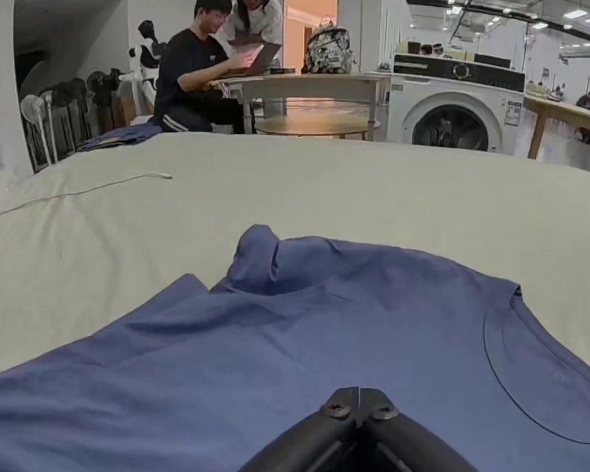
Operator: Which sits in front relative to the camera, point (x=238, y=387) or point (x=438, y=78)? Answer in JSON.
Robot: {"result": "point (x=238, y=387)"}
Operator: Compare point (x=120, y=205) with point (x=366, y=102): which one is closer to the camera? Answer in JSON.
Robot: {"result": "point (x=120, y=205)"}
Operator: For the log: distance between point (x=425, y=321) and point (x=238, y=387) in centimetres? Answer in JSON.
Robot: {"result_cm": 17.5}
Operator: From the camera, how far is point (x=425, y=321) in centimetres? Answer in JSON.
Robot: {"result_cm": 26.4}
